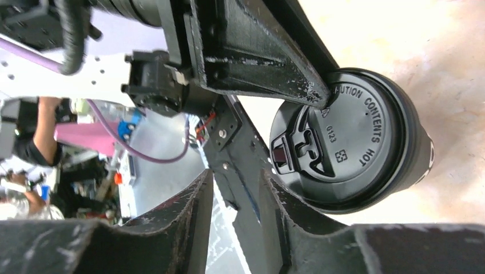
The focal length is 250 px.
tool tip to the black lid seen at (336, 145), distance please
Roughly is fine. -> roughly 6 centimetres
